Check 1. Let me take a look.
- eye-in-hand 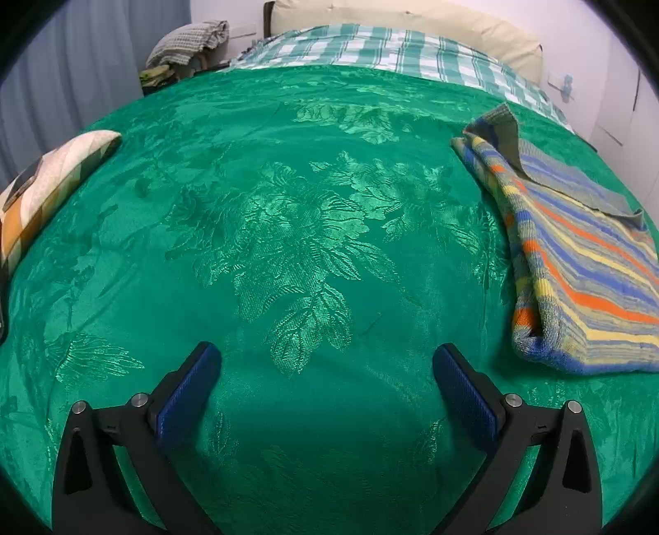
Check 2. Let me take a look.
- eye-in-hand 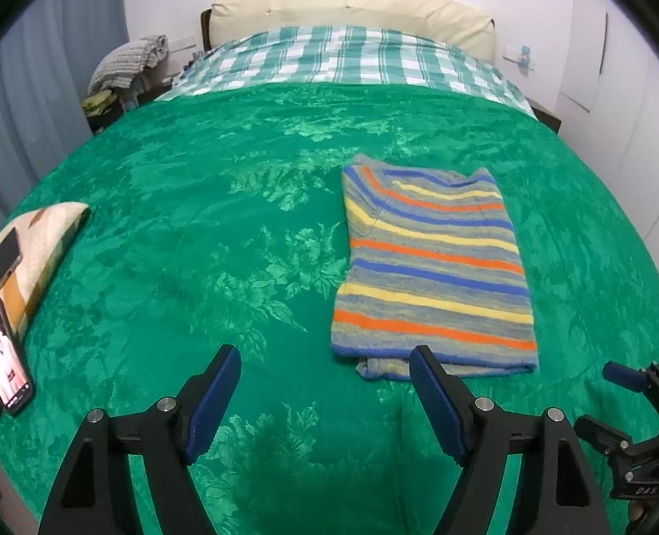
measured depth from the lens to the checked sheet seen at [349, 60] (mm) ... 885
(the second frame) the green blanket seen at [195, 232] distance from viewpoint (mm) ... 277
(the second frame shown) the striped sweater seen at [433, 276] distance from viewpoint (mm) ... 242
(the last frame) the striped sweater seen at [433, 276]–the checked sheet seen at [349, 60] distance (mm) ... 1078
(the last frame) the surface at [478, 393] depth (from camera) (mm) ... 176
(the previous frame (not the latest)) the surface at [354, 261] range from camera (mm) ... 113
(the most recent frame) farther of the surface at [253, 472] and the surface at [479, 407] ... surface at [253, 472]
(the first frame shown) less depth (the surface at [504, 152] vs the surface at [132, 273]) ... surface at [132, 273]
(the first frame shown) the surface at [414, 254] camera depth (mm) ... 116
